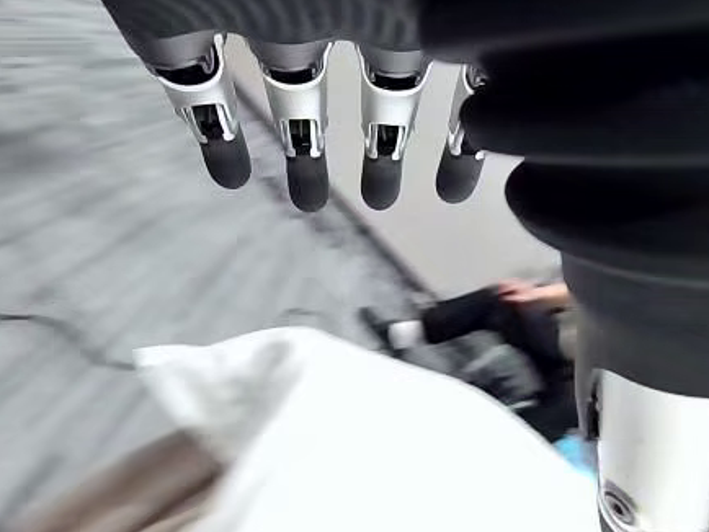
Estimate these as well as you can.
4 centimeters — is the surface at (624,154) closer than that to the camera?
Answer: No
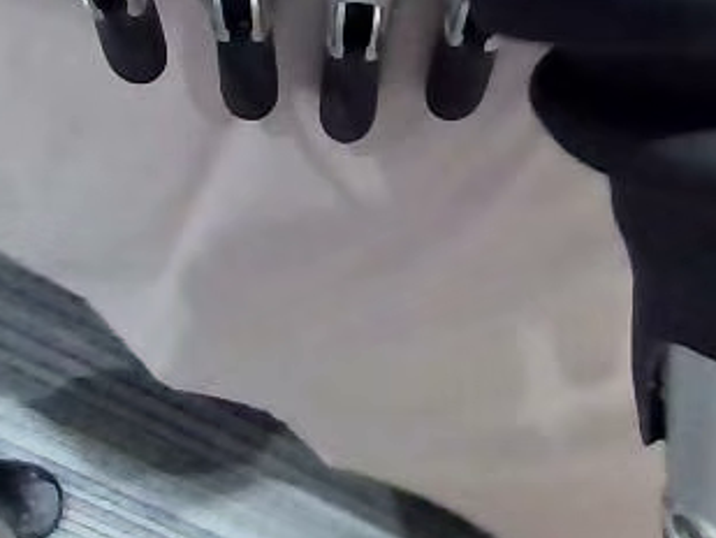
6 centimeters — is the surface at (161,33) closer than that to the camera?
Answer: No
